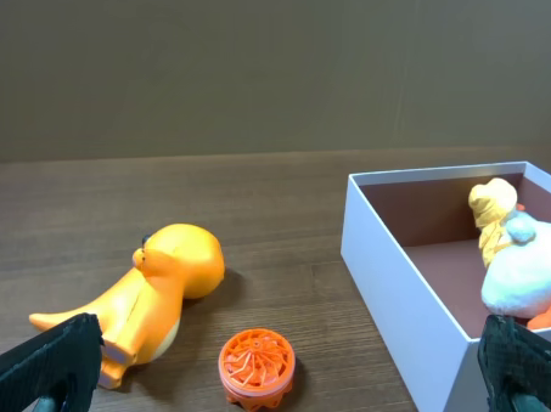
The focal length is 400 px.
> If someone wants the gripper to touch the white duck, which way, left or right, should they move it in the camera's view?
right
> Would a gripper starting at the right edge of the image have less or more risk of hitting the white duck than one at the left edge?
more
